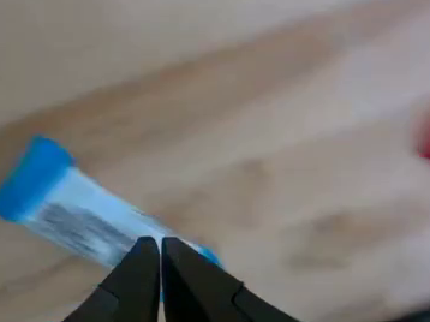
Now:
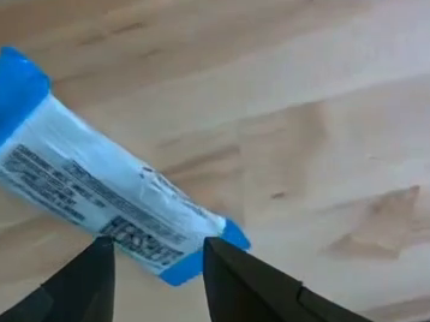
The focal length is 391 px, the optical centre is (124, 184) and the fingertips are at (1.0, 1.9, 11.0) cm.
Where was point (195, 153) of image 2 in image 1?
[177, 199]
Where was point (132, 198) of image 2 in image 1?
[129, 233]
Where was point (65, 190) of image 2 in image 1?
[83, 232]
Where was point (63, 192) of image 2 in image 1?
[82, 235]
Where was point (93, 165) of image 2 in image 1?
[101, 211]
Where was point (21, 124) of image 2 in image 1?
[51, 187]
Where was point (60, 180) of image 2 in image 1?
[79, 225]
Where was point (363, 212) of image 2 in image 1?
[309, 232]
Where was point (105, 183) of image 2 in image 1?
[110, 223]
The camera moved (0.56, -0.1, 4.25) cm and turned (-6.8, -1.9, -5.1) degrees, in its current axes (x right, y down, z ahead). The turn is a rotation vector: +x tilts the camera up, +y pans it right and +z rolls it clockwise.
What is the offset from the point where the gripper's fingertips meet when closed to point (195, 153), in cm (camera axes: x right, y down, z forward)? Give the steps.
Match in image 1: (177, 199)
Lens distortion: small
With the camera's turn undone = (177, 199) rotated by (6.8, 1.9, 5.1) degrees = (191, 158)
Parallax in y = 158 - 153 = 5 px, too small to triangulate
Depth by eye ≈ 11.9 cm
Right of the camera = (x - centre x) · depth / focal length = (195 - 124) · 11.9 / 391 = 2.2 cm
Down from the camera = (y - centre y) · depth / focal length = (153 - 184) · 11.9 / 391 = -0.9 cm
Offset = (right, down, depth) - fingertips = (2.2, -0.9, 11.9) - (1.0, 1.9, 11.0) = (1.2, -2.8, 0.9) cm
Between the fingers? no
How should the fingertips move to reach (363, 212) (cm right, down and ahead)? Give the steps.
Match in image 1: (309, 232)
Lens distortion: small
With the camera's turn undone = (309, 232) rotated by (6.8, 1.9, 5.1) degrees = (320, 203)
Parallax in x = 320 - 363 = -43 px
Pixels from centre = 320 - 124 = 196 px
Depth = (focal length · move right - pixels from centre · move ahead) / parallax = (391 · 0.56 - 196 · 4.25) / (-43) = (218.96 - 833) / (-43) = -614.04 / (-43) = 14.3 cm
Right of the camera = (x - centre x) · depth / focal length = (363 - 124) · 14.3 / 391 = 8.7 cm
Down from the camera = (y - centre y) · depth / focal length = (212 - 184) · 14.3 / 391 = 1.0 cm
Offset = (right, down, depth) - fingertips = (8.7, 1.0, 14.3) - (1.0, 1.9, 11.0) = (7.7, -0.9, 3.3) cm
Between the fingers? no
